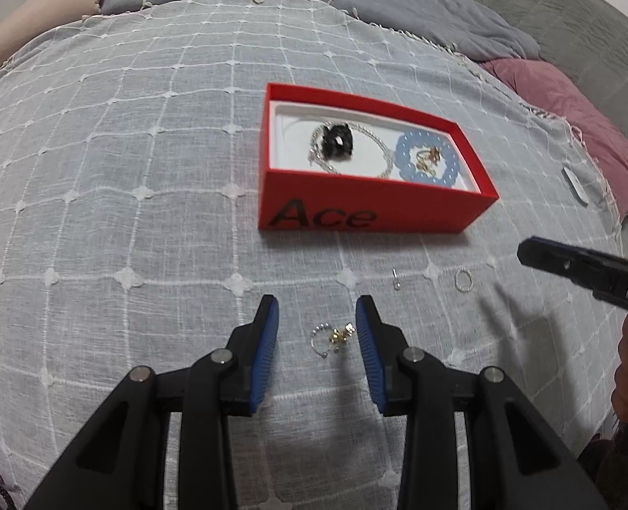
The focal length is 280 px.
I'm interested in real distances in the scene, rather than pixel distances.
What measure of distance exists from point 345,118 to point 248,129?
87 mm

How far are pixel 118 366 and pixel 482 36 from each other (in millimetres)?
1202

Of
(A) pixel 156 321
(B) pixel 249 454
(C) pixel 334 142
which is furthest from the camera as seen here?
(C) pixel 334 142

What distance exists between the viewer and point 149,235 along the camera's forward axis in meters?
0.16

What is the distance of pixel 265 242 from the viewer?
0.18m

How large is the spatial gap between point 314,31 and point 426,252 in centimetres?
46.0

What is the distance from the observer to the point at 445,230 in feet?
0.71

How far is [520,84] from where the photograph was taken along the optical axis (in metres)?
0.53

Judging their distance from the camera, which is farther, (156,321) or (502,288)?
(502,288)

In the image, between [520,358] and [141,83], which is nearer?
[520,358]

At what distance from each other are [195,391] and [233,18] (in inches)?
22.70

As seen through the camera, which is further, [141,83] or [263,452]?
[141,83]

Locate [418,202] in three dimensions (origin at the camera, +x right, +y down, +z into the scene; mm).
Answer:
(70, -34, 173)

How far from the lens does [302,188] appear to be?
0.15 meters

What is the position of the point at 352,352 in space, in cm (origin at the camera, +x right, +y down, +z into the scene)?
(2.3, 5.9, 16.0)

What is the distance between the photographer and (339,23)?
426 millimetres

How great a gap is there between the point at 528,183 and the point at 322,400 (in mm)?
401

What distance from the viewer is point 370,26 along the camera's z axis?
1.360ft

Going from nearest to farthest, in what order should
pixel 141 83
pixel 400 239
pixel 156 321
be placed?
pixel 156 321 → pixel 400 239 → pixel 141 83

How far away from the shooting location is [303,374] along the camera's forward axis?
0.486 feet

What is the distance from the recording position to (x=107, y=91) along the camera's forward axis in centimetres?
21.1

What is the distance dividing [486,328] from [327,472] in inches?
6.25

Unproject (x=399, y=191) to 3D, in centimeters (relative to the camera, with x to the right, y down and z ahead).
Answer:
(5.2, -3.8, 16.0)
